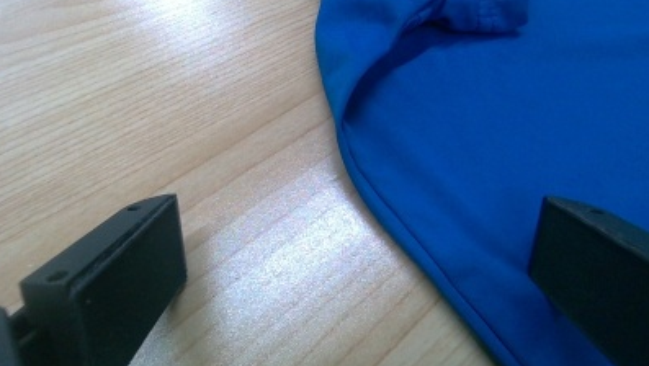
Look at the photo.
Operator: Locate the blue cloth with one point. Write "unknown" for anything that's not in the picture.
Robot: <510, 111>
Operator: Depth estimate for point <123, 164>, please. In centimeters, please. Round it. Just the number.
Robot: 11
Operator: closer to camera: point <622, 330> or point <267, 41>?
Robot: point <622, 330>
